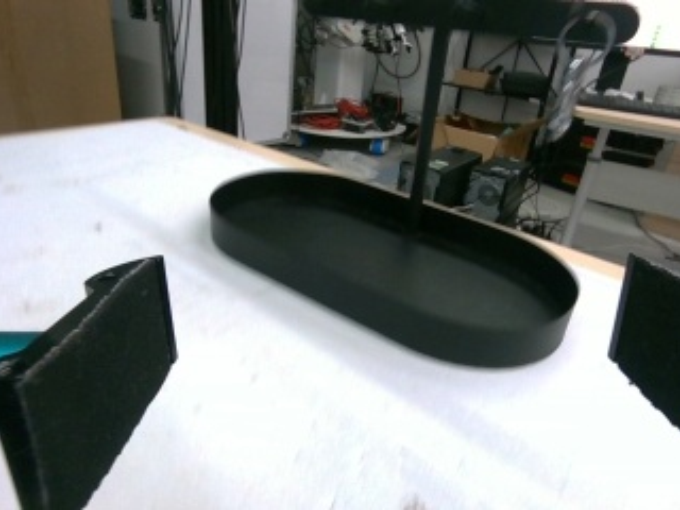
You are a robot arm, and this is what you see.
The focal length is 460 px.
camera to pixel (519, 151) distance pls
roughly 256.3 cm
Please tell me the depth of pixel (568, 26) as seen from the camera.
roughly 26.9 cm
Estimate depth: pixel (219, 328).
roughly 27.7 cm
farther from camera: pixel (468, 160) or pixel (215, 137)?
pixel (468, 160)
